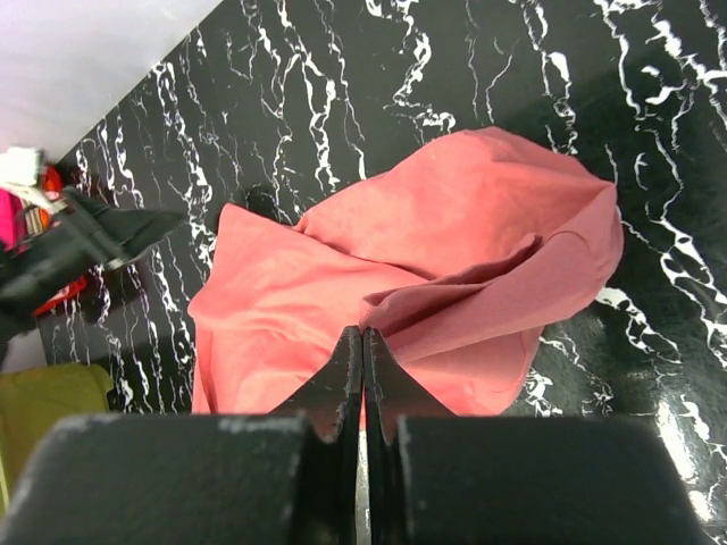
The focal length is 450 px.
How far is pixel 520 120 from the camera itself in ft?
1.23

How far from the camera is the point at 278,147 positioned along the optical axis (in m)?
0.51

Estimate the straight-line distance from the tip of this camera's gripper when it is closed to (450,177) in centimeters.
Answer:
26.0

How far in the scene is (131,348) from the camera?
0.68 m

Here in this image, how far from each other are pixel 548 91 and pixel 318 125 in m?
0.23

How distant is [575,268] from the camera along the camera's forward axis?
24.1 cm

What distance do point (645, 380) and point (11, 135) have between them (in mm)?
861

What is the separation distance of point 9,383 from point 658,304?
0.74 metres

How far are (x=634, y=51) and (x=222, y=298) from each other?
47.0 centimetres

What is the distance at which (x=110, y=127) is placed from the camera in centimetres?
67.4

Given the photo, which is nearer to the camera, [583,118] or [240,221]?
[583,118]

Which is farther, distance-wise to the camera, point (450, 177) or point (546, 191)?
point (450, 177)

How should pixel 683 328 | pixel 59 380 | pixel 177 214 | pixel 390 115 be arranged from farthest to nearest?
pixel 59 380 → pixel 177 214 → pixel 390 115 → pixel 683 328

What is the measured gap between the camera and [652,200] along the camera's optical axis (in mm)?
329

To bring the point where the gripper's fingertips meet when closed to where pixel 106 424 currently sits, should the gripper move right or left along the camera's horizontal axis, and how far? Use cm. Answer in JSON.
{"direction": "left", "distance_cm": 1.8}

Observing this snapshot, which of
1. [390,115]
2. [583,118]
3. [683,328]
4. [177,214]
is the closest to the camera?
[683,328]

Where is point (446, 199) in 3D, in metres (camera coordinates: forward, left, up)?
(0.380, -0.067, 0.067)

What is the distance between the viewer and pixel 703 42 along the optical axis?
30.8 centimetres

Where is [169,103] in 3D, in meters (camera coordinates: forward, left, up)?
(0.601, 0.270, 0.236)

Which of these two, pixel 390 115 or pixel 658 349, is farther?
pixel 390 115

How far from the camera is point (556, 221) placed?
33.6cm

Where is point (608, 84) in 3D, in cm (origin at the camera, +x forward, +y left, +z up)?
(33.9, -18.5, 14.9)

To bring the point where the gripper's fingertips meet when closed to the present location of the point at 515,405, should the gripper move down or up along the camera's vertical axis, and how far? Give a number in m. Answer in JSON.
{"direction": "down", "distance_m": 0.094}

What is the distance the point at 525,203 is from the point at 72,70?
0.59 metres

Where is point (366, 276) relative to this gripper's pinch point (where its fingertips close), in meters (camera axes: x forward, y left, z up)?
(0.282, 0.000, 0.020)

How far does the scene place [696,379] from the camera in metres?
0.32

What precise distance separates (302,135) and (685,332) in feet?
1.31
